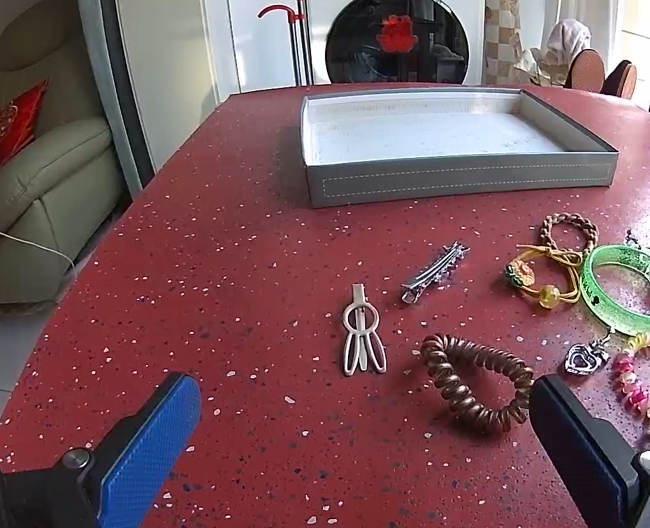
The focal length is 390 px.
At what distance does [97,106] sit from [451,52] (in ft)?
4.001

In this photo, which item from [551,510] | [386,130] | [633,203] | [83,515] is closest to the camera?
[83,515]

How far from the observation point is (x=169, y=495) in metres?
0.143

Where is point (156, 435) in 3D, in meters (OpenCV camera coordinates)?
(-0.044, 0.043, 0.087)

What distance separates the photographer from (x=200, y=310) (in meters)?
0.236

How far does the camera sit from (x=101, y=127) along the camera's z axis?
1.030 metres

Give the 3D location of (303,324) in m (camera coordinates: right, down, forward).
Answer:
(-0.012, 0.033, 0.216)

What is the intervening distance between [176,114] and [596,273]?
113.0cm

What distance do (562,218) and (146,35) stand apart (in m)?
1.109

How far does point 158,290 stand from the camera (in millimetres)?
255

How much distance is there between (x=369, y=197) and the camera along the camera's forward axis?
0.996 feet

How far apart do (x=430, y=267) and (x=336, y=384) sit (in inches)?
3.62

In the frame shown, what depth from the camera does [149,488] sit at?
7.8 cm

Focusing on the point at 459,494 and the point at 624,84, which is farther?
the point at 624,84

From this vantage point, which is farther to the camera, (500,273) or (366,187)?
(366,187)

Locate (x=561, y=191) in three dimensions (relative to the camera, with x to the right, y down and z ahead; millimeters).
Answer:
(208, -65, 300)

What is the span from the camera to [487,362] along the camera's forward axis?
170 millimetres

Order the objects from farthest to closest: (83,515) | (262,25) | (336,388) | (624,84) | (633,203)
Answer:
(262,25)
(624,84)
(633,203)
(336,388)
(83,515)

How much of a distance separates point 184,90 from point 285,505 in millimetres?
1117

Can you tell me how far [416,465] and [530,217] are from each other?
0.212 m

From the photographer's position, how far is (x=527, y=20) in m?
1.143

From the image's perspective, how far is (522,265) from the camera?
218 mm

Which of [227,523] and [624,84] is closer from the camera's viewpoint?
[227,523]
